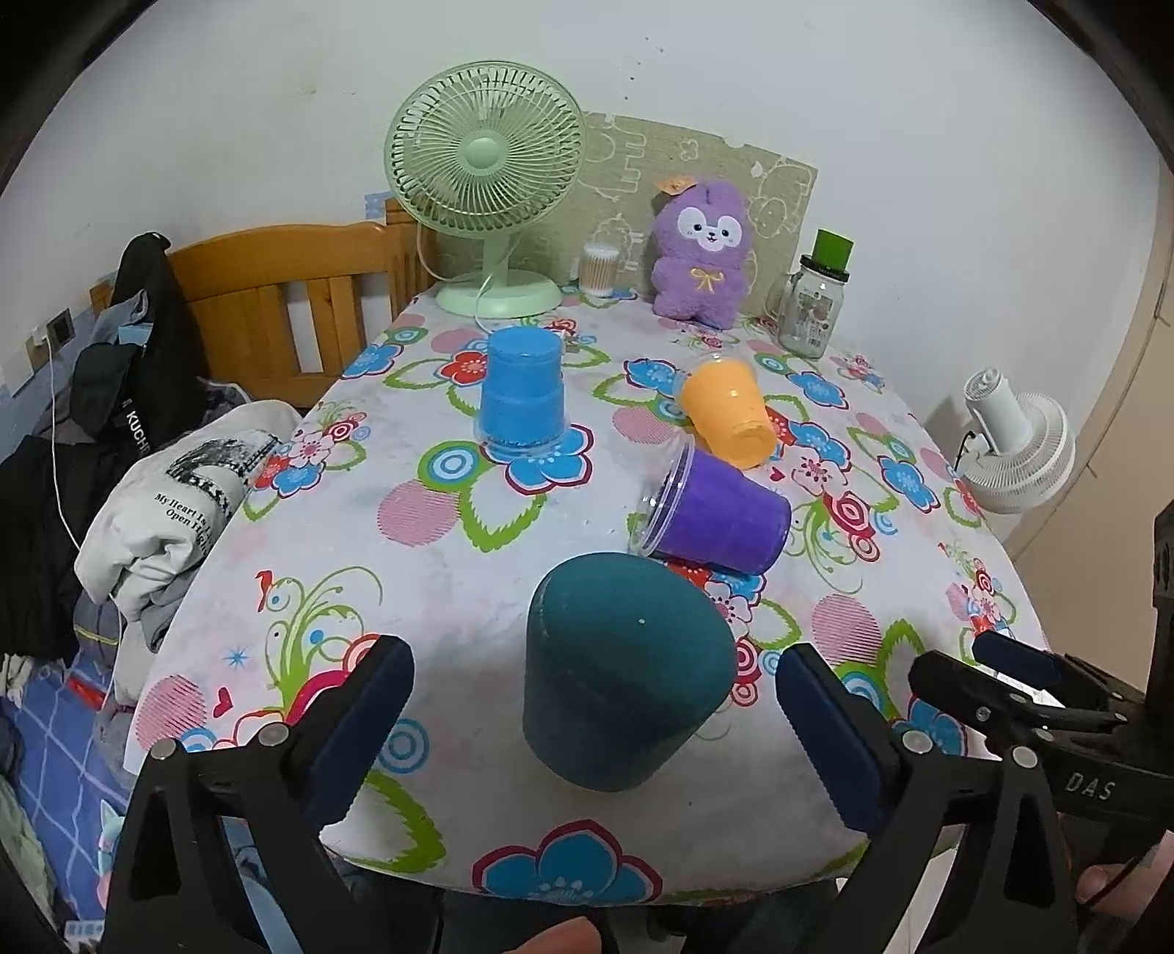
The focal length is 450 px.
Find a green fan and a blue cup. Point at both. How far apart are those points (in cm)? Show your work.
Green fan: at (483, 150), depth: about 33.6 cm
Blue cup: at (523, 415), depth: about 31.5 cm
Difference across the image: about 30.0 cm
Depth difference = 33.6 - 31.5 = 2.1 cm
Straight-line distance = sqrt(difference across the image^2 + depth difference^2) = sqrt(30.0^2 + 2.1^2) = 30.1 cm
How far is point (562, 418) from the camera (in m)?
0.347
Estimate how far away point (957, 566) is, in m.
0.308
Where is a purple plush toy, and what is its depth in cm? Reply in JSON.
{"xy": [703, 230], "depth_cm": 51.2}
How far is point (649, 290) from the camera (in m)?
0.654
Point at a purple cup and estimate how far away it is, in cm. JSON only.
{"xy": [703, 511], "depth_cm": 23.6}
